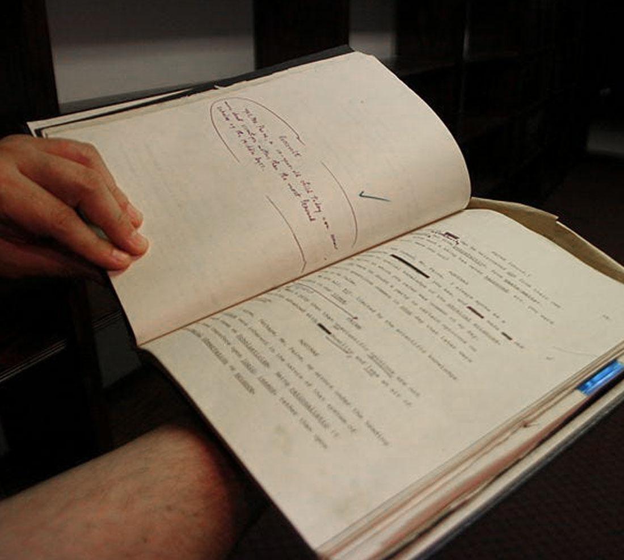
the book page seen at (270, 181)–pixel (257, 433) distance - 20.3 cm.
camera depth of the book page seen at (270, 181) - 62.3 cm.
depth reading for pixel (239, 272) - 59.3 cm.
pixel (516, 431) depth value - 51.5 cm.
